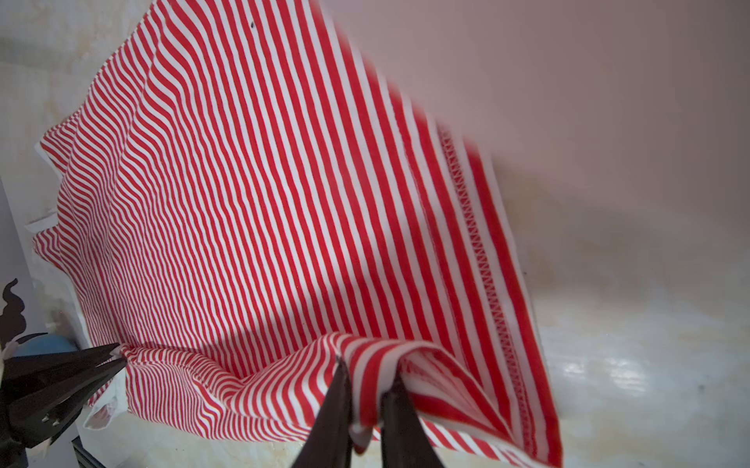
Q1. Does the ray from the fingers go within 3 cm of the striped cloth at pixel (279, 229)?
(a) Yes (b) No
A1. b

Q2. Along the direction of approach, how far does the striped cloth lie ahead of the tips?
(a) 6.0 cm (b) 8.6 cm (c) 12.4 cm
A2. b

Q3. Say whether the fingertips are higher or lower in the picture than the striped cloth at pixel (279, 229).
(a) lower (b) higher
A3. a

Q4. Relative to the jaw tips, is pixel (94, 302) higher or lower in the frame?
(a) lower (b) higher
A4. b

